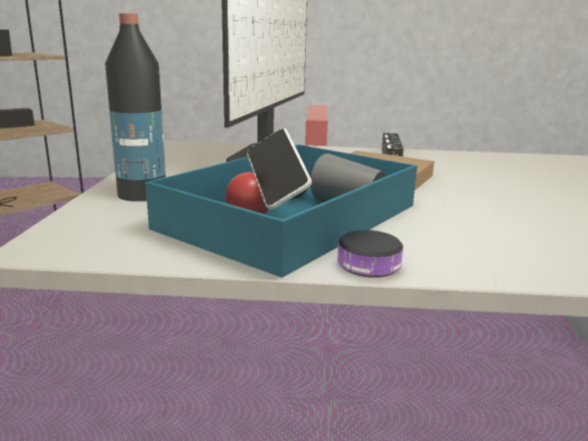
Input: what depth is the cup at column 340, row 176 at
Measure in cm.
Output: 88.2
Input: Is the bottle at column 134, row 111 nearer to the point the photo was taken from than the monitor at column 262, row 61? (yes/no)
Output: Yes.
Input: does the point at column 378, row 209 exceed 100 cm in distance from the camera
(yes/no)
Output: No.
